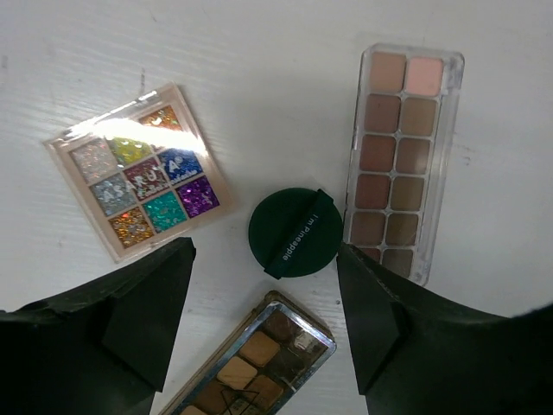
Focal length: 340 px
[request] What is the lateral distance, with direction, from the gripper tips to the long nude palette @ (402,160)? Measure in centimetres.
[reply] right by 7.5 cm
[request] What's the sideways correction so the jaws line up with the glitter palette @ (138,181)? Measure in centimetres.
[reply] left by 6.6 cm
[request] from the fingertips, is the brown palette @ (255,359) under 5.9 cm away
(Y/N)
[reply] N
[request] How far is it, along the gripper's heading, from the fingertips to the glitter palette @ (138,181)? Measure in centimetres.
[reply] 4.1 cm
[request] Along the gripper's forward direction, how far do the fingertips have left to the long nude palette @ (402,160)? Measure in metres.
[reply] 0.060 m
